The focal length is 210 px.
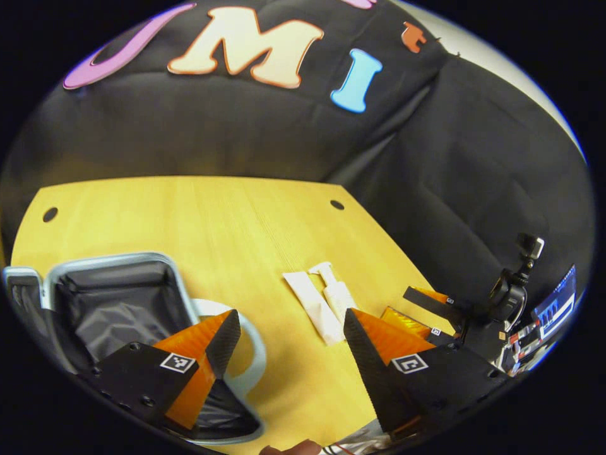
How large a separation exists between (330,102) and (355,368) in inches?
29.71

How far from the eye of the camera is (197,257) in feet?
1.062

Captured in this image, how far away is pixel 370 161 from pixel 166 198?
2.559 feet

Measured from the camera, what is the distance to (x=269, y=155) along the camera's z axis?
0.592 metres

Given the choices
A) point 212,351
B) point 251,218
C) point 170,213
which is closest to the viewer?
point 212,351

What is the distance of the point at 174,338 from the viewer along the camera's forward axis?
82 mm

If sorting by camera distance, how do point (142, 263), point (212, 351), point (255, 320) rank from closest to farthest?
1. point (212, 351)
2. point (142, 263)
3. point (255, 320)

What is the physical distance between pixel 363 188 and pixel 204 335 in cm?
93.9

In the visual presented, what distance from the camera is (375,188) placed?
86.9cm

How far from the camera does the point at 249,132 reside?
1.626ft

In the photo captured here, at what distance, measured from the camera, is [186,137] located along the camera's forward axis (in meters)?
0.415

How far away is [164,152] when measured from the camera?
16.19 inches

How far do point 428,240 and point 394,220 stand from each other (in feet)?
0.687

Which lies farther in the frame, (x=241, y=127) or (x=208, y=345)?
(x=241, y=127)

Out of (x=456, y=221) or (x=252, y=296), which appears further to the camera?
(x=456, y=221)

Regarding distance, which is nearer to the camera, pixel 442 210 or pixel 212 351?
pixel 212 351

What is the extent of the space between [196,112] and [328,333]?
1.995 feet

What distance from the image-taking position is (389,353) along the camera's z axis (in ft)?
0.250

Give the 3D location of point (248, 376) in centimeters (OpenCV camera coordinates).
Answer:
(-6.8, 22.0, 18.6)

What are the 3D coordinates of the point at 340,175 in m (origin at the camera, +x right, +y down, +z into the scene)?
(0.158, -0.246, 0.808)

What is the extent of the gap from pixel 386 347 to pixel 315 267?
0.321 metres

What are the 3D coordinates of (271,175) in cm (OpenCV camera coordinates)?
(-10.7, -20.0, 66.2)

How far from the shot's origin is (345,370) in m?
0.242
